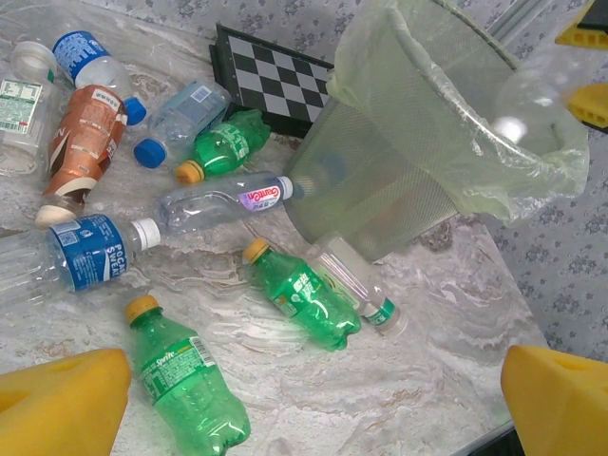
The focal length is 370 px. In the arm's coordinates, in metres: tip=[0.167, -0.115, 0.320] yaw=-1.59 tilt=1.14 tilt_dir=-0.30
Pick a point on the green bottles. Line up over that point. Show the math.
Green bottles: at (190, 389)
Going straight down, the gripper lands at: (130, 452)
Gap right in the picture ~ 0.028 m
Gap up in the picture ~ 0.043 m
Picture right, in the arm's axes = (cos(yaw), sin(yaw)) = (cos(-1.59), sin(-1.59)) = (-0.019, -1.000)
Picture up, in the arm's axes = (-sin(yaw), cos(yaw)) = (1.000, -0.019)
Move = gap right * picture right + gap up * picture up = 0.028 * (-0.019, -1.000) + 0.043 * (1.000, -0.019) = (0.042, -0.029) m
Goal = tip + move = (0.167, -0.115) + (0.042, -0.029) = (0.209, -0.144) m
Length of the move = sqrt(0.042**2 + (-0.029)**2) = 0.051 m
Lined up before the move (within 0.02 m)? 0.051 >= 0.02, so no
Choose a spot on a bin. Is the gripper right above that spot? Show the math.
Bin: at (447, 114)
Going straight down, the gripper lands at: (130, 452)
Gap right in the picture ~ 0.158 m
Gap up in the picture ~ 0.242 m
Picture right, in the arm's axes = (cos(yaw), sin(yaw)) = (cos(-1.59), sin(-1.59)) = (-0.019, -1.000)
Picture up, in the arm's axes = (-sin(yaw), cos(yaw)) = (1.000, -0.019)
Move = gap right * picture right + gap up * picture up = 0.158 * (-0.019, -1.000) + 0.242 * (1.000, -0.019) = (0.239, -0.163) m
Goal = tip + move = (0.167, -0.115) + (0.239, -0.163) = (0.406, -0.278) m
Length of the move = sqrt(0.239**2 + (-0.163)**2) = 0.289 m
Lined up (within 0.02 m)? 0.289 >= 0.02, so no
